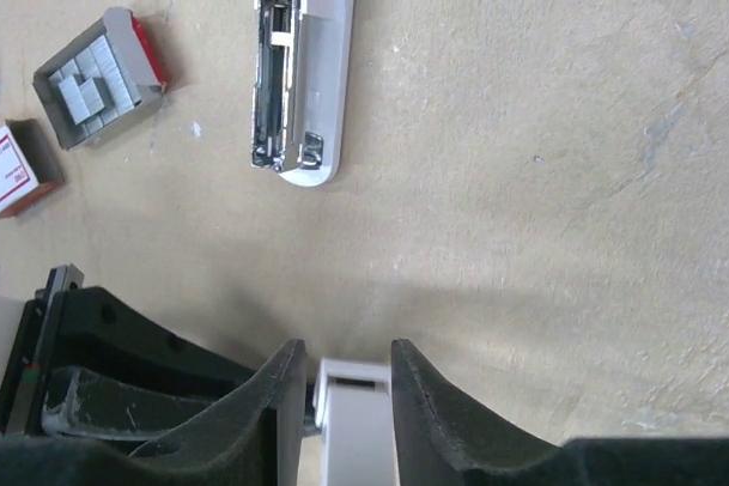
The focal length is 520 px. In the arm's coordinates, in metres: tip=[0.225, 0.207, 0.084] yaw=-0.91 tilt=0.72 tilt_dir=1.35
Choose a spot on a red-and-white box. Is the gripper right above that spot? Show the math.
Red-and-white box: at (10, 170)
Spot straight below the gripper: (439, 275)
Gap right in the picture: about -0.248 m
Gap up in the picture: about 0.031 m
Picture right, in the arm's axes = (cos(yaw), sin(yaw)) = (cos(-0.91), sin(-0.91)) = (0.614, -0.790)
Picture up, in the arm's axes = (-sin(yaw), cos(yaw)) = (0.790, 0.614)
Move = gap right * picture right + gap up * picture up = -0.248 * (0.614, -0.790) + 0.031 * (0.790, 0.614) = (-0.128, 0.215) m
Goal = tip + move = (0.225, 0.207) + (-0.128, 0.215) = (0.097, 0.422) m
Length of the move = sqrt((-0.128)^2 + 0.215^2) = 0.250 m
Lined up (within 0.02 m)? 0.250 >= 0.02, so no
